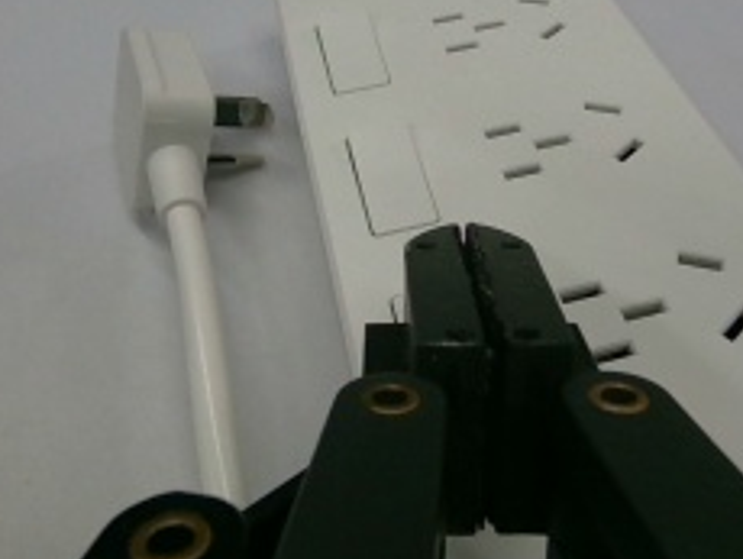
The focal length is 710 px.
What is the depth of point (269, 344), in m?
0.151
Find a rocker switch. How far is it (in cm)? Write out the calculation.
Position in the image: (398, 176)
Edges: (361, 185), (420, 168)
Span in the image = sqrt((420 - 361)**2 + (185 - 168)**2) = 61 px
Real span ~ 1.3 cm
Distance = focal length * real span / span in the image = 710 * 1.3 / 61 = 15.1 cm
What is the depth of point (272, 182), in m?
0.181
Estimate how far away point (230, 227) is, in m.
0.173
